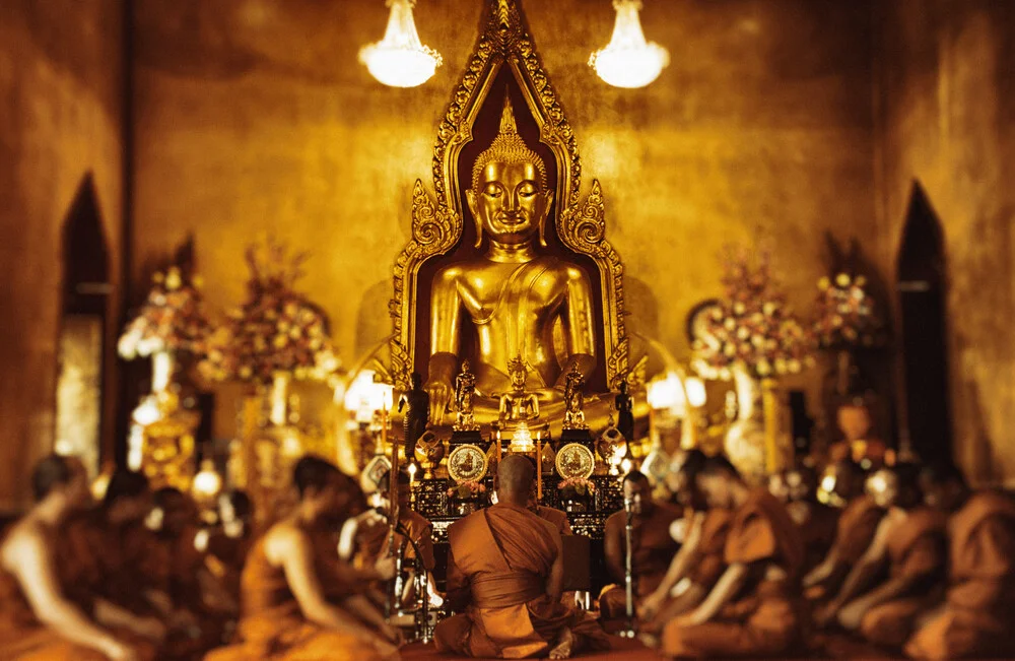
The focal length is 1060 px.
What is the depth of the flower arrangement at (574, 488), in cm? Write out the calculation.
Edges: (558, 489), (594, 485)
Actual span ≈ 22.3 cm
Span in pixels = sqrt((594 - 558)^2 + (489 - 485)^2) = 36 px
Distance = focal length * actual span / span in pixels = 1060 * 22.3 / 36 = 656.6 cm
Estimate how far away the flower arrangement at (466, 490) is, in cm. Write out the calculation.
Edges: (446, 494), (485, 486)
Actual span ≈ 24.0 cm
Span in pixels = sqrt((485 - 446)^2 + (494 - 486)^2) = 40 px
Distance = focal length * actual span / span in pixels = 1060 * 24.0 / 40 = 636.0 cm
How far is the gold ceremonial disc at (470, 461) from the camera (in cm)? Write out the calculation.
Edges: (447, 463), (488, 463)
Actual span ≈ 24.6 cm
Span in pixels = 488 - 447 = 41 px
Distance = focal length * actual span / span in pixels = 1060 * 24.6 / 41 = 636.0 cm
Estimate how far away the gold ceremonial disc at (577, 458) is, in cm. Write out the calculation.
Edges: (554, 461), (595, 461)
Actual span ≈ 24.2 cm
Span in pixels = 595 - 554 = 41 px
Distance = focal length * actual span / span in pixels = 1060 * 24.2 / 41 = 625.7 cm
